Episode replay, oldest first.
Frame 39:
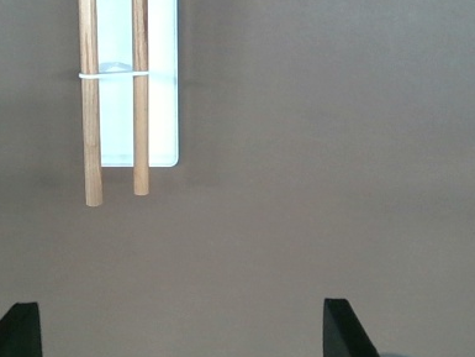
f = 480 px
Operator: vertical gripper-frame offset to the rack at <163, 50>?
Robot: 0.117 metres up
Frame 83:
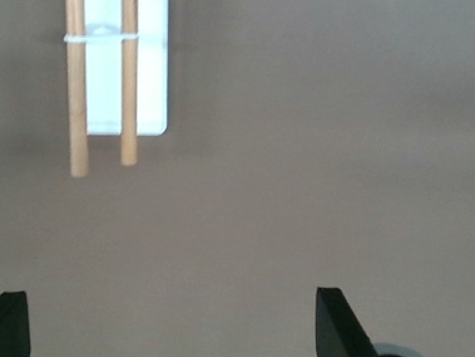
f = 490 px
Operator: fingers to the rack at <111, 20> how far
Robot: 0.384 metres
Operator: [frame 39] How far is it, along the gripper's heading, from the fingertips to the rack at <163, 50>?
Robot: 0.376 metres
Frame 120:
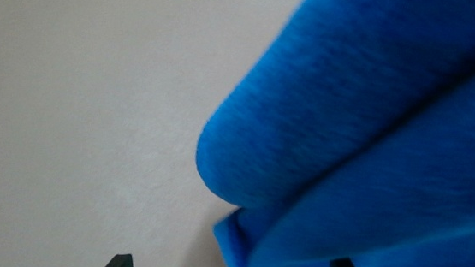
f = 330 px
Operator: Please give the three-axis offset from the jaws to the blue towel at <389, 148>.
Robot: 0.053 metres right / 0.063 metres up / 0.055 metres back
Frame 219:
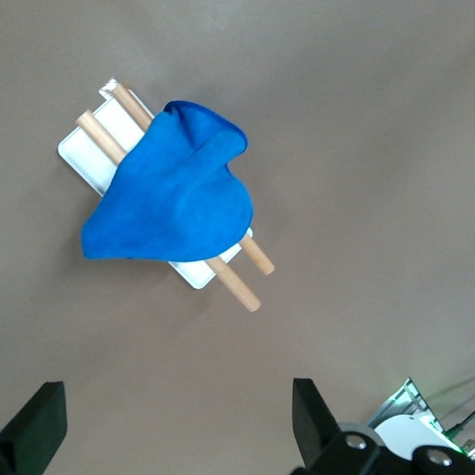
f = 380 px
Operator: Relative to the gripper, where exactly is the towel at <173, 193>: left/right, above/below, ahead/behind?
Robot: 0.015 metres left / 0.088 metres up / 0.149 metres forward
